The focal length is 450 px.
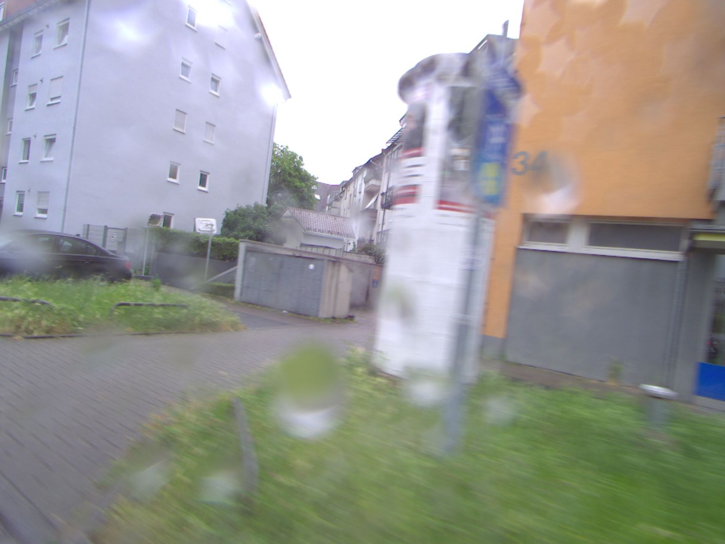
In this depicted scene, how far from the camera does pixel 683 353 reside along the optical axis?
7640mm

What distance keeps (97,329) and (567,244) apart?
8.84 m

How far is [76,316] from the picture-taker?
22.4 ft

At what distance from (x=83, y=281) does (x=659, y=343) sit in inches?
448

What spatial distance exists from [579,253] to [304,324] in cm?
622

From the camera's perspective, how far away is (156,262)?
1807cm

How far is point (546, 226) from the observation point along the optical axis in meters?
9.71

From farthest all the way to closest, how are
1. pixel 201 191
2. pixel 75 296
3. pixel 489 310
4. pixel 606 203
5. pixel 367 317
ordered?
1. pixel 201 191
2. pixel 367 317
3. pixel 489 310
4. pixel 606 203
5. pixel 75 296

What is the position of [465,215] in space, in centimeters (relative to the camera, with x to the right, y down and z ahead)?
(123, -66, 541)

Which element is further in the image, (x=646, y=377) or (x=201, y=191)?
(x=201, y=191)

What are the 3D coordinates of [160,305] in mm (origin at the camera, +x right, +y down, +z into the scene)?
(-3734, 598, 8262)

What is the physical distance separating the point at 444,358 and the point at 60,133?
23.8 metres

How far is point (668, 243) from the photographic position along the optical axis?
8364mm

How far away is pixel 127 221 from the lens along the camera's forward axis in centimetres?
2308

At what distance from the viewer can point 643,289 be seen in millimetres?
8233

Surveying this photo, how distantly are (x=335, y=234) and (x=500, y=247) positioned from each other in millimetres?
29969

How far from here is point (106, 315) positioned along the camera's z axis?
23.6 ft

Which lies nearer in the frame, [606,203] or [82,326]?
[82,326]

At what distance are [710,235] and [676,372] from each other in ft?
7.68

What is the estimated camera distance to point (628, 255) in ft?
27.5

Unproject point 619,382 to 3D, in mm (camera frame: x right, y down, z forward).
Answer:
(4796, 1985, 8288)

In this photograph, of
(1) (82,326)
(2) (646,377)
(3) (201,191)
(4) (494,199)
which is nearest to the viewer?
(4) (494,199)

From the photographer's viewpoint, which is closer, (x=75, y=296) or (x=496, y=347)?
(x=75, y=296)
